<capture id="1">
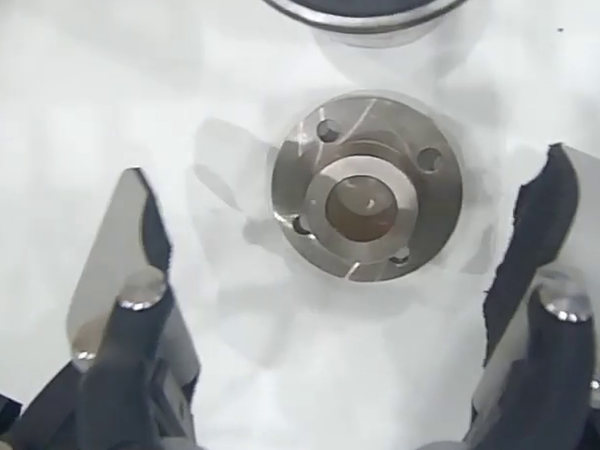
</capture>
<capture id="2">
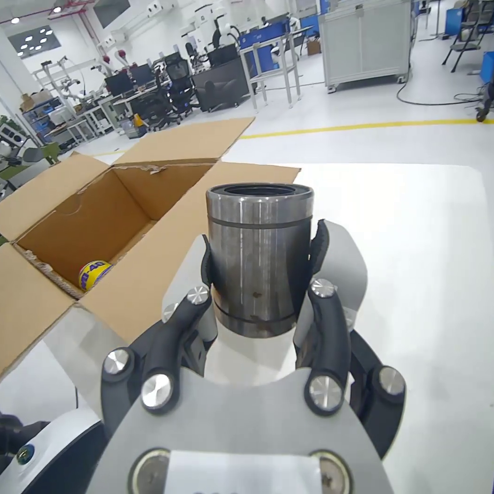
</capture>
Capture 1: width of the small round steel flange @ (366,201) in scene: 5.5cm
